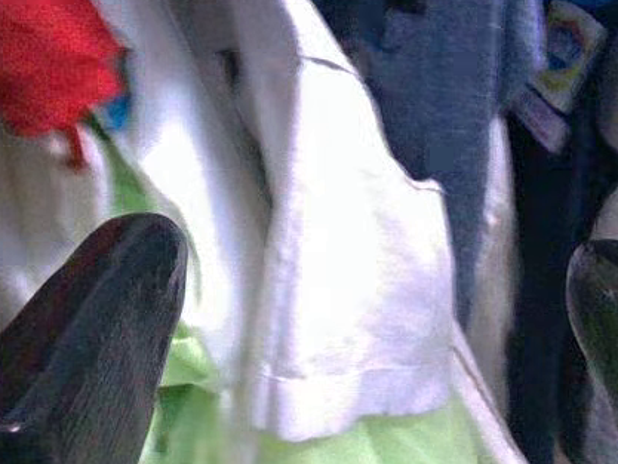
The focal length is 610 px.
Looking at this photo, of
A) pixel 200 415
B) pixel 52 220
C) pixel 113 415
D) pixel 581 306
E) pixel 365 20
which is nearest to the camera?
pixel 113 415

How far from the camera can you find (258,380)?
260 mm

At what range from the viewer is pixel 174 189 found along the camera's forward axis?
257mm

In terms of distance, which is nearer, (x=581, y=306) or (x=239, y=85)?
(x=581, y=306)

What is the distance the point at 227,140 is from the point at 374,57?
149 millimetres

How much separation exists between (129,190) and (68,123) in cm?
10.8

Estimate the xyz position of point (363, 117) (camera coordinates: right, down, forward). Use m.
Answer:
(0.023, -0.048, 0.253)

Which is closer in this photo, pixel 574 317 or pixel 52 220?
pixel 574 317

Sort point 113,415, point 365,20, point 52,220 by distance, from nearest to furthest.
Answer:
1. point 113,415
2. point 52,220
3. point 365,20

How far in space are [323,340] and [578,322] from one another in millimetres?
171

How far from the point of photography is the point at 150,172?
251 mm

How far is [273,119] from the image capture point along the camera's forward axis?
10.04 inches

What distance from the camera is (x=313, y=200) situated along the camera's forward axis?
245 millimetres

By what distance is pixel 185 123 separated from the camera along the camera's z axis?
0.257 metres

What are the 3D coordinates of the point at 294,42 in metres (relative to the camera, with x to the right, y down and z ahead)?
(-0.006, -0.075, 0.238)

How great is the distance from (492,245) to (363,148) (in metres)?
0.207

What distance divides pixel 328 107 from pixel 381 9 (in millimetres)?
150

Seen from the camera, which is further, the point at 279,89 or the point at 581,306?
the point at 279,89

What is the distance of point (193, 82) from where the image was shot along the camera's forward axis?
25.8 cm

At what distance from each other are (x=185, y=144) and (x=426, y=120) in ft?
0.522

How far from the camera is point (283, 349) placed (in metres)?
0.253

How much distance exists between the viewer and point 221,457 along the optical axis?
293 millimetres

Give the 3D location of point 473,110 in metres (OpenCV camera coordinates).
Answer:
(0.091, -0.067, 0.328)
